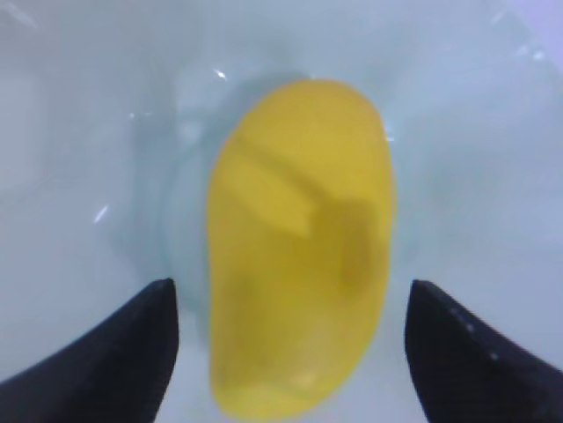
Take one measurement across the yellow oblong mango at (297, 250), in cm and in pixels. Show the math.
True size ~ 6.4 cm
Opposite edges: (208, 250), (390, 250)
Apparent size = 390 - 208 = 182 px
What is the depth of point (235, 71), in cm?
17.0
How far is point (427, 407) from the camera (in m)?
0.105
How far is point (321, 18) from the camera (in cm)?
16.3
